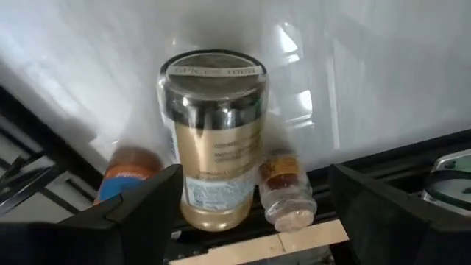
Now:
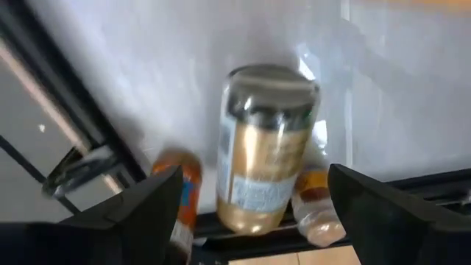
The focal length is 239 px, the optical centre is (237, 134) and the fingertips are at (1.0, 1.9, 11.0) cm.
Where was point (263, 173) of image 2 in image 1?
[217, 172]
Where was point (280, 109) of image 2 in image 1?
[223, 103]
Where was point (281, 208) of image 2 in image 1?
[245, 201]
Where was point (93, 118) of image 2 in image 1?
[26, 129]
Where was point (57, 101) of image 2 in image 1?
out of view
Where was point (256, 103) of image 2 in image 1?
[193, 100]
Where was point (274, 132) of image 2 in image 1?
[221, 128]
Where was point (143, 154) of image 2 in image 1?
[95, 157]
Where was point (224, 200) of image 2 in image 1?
[183, 201]
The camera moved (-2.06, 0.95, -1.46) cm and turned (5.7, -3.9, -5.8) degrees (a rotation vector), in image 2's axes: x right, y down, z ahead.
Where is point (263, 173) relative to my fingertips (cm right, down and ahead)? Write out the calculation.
In image 1: (217, 172)
Lens distortion: small
Corrected for the turn = (217, 172) rotated by (-5.7, 3.9, 5.8) degrees = (228, 195)
Disparity in x = 228 − 263 = -35 px
Pixels from centre = 228 − 237 = -9 px
Depth = (focal length × move right − pixels from centre × move ahead) ÷ disparity = (239 × (-2.06) − (-9) × (-1.46)) ÷ (-35) = (-492.34 − 13.14) ÷ (-35) = -505.48 ÷ (-35) = 14.4 cm
Right of the camera = (x − centre x) × depth ÷ focal length = (263 − 237) × 14.4 ÷ 239 = 1.6 cm
Down from the camera = (y − centre y) × depth ÷ focal length = (173 − 134) × 14.4 ÷ 239 = 2.3 cm
From the fingertips = (right, down, depth) − fingertips = (1.6, 2.3, 14.4) − (1.0, 1.9, 11.0) = (0.6, 0.4, 3.4) cm
Between the fingers? no
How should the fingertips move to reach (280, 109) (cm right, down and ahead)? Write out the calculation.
In image 1: (223, 103)
Lens distortion: small
Corrected for the turn = (223, 103) rotated by (-5.7, 3.9, 5.8) degrees = (241, 127)
Disparity in x = 241 − 280 = -39 px
Pixels from centre = 241 − 237 = 4 px
Depth = (focal length × move right − pixels from centre × move ahead) ÷ disparity = (239 × (-2.06) − 4 × (-1.46)) ÷ (-39) = (-492.34 − (-5.84)) ÷ (-39) = -486.5 ÷ (-39) = 12.5 cm
Right of the camera = (x − centre x) × depth ÷ focal length = (280 − 237) × 12.5 ÷ 239 = 2.2 cm
Down from the camera = (y − centre y) × depth ÷ focal length = (109 − 134) × 12.5 ÷ 239 = -1.3 cm
From the fingertips = (right, down, depth) − fingertips = (2.2, -1.3, 12.5) − (1.0, 1.9, 11.0) = (1.2, -3.2, 1.5) cm
Between the fingers? no
